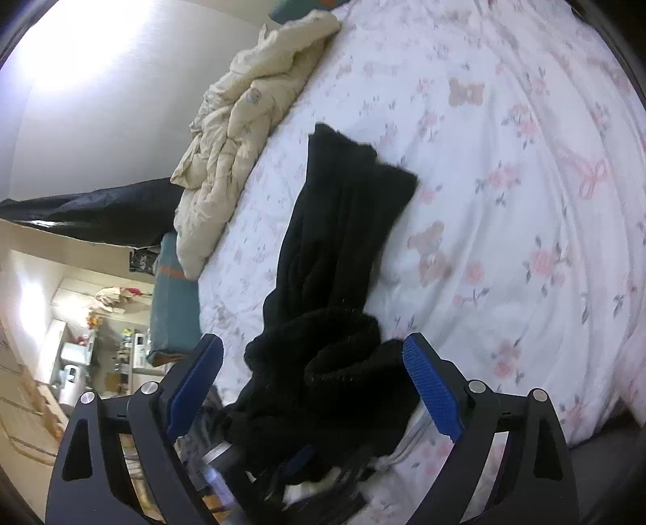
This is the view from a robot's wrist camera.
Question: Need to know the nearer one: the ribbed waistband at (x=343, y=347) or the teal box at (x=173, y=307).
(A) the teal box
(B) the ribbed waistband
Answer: B

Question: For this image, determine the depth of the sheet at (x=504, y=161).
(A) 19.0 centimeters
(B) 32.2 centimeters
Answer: A

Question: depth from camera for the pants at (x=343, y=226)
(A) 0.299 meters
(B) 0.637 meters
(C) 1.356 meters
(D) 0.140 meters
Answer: A

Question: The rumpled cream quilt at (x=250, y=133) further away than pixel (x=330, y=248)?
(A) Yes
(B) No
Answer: A

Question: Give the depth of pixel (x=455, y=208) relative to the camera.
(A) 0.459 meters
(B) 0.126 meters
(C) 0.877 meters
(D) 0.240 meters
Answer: D

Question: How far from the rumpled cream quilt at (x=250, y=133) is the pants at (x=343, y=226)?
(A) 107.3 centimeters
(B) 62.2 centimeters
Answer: B

